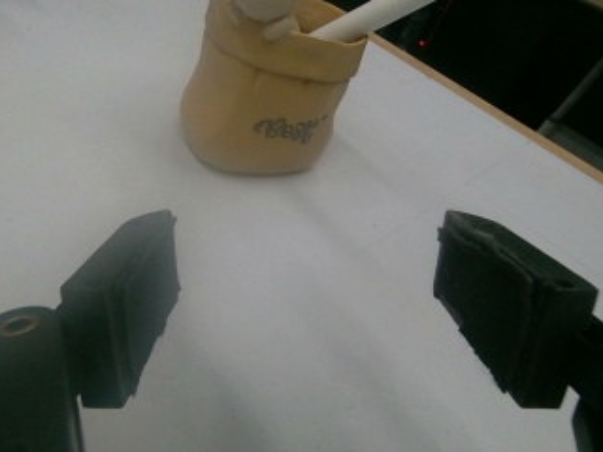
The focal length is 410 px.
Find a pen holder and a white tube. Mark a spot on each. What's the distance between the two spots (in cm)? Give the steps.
Pen holder: pixel (264, 89), depth ≈ 18.7 cm
White tube: pixel (351, 23), depth ≈ 19.1 cm
Offset across the image ≈ 5.2 cm
Depth offset = 19.1 − 18.7 = 0.4 cm
Distance = √(offset across the image² + depth offset²) = √(5.2² + 0.4²) = 5.2 cm
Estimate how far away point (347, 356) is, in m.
0.160
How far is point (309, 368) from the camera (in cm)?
15.1
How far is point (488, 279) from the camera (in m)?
0.080
